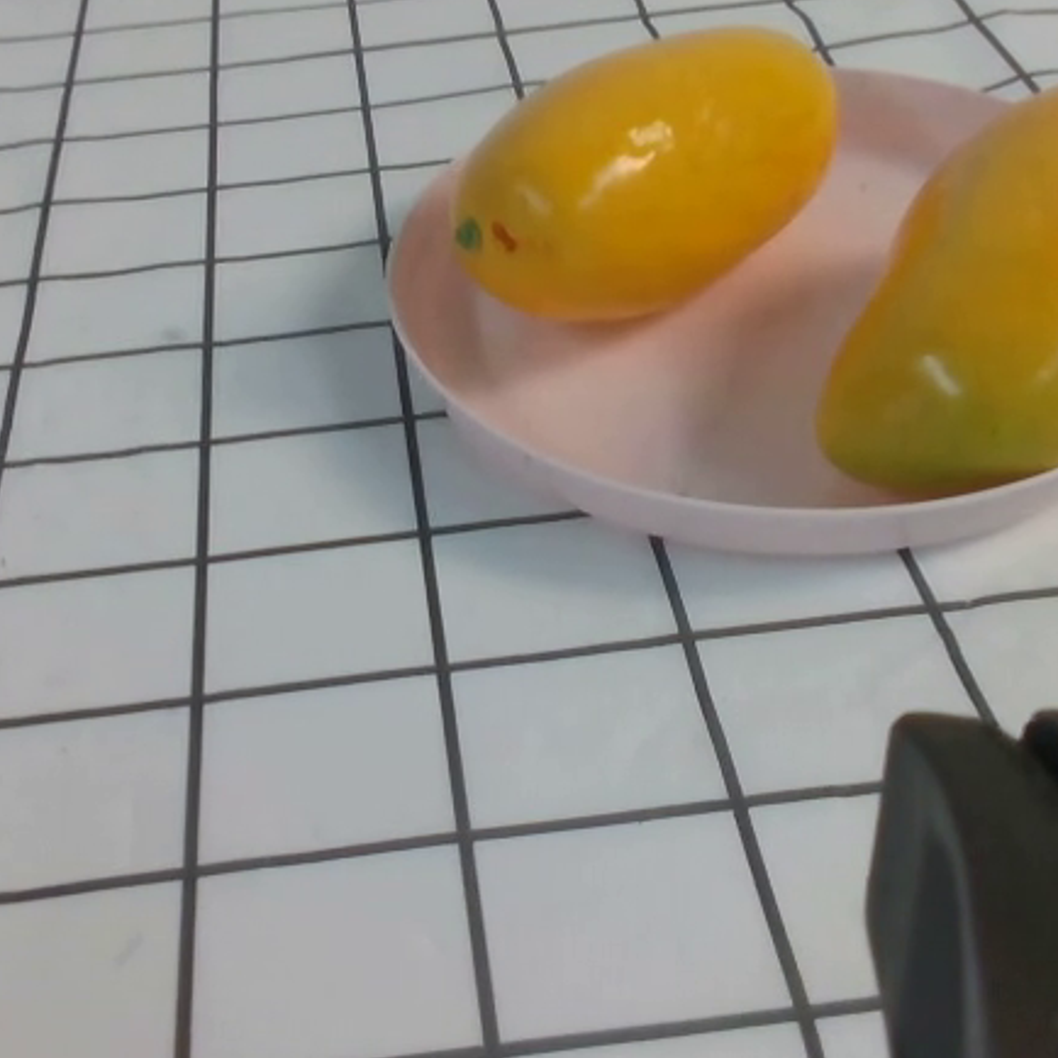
Not the length, the width: how wide is the yellow fruit located at [661, 162]?

2.2 inches.

Need depth of the pink plate located at [666, 425] from the camera.

13.1 inches.

